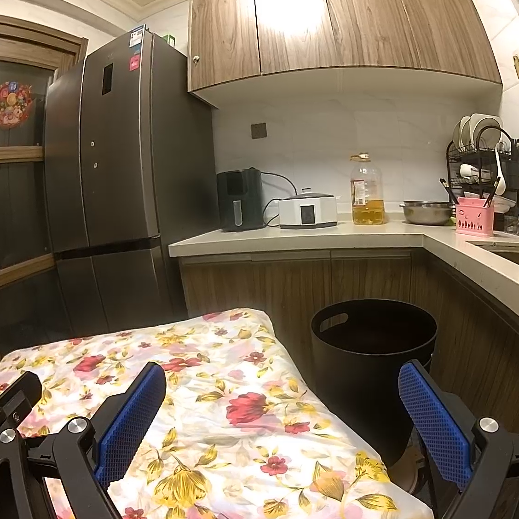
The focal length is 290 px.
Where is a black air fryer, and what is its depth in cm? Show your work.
Pixel: (238, 189)
Endpoints: (218, 201), (262, 198)
Span in the image = sqrt((262 - 218)^2 + (201 - 198)^2) = 44 px
Physical span ≈ 21.6 cm
Distance from the camera = focal length * physical span / span in the image = 290 * 21.6 / 44 = 142.4 cm
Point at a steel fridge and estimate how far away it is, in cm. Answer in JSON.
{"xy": [130, 176], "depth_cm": 90.4}
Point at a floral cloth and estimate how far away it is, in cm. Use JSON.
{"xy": [245, 481], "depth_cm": 26.7}
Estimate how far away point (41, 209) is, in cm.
109.1
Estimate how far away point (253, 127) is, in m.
1.41
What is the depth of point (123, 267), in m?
1.03
